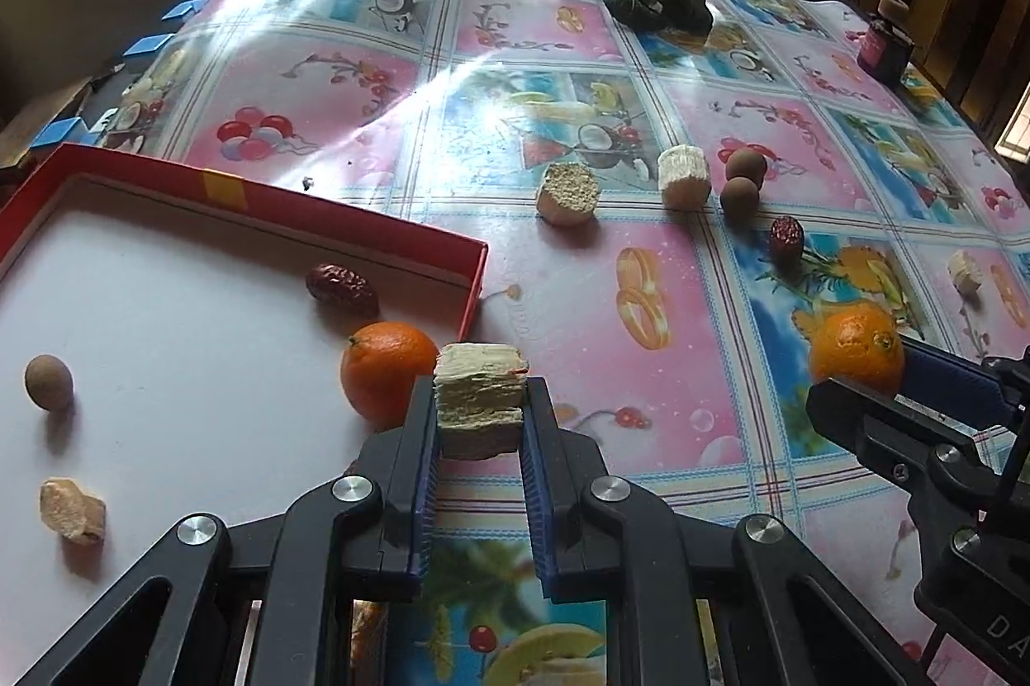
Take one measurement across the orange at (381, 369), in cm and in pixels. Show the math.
Actual size ≈ 3.3 cm
Endpoints: (357, 411), (409, 325)
Size in the image = √((409 − 357)² + (411 − 325)²) = 100 px
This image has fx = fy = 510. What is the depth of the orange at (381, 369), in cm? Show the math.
Depth = focal length × actual size / size in the image = 510 × 3.3 / 100 = 16.8 cm
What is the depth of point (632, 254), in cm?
22.8
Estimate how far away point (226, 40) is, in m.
0.296
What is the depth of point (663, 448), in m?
0.170
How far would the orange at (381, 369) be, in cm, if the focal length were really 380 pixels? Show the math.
Depth = focal length × actual size / size in the image = 380 × 3.3 / 100 = 12.5 cm
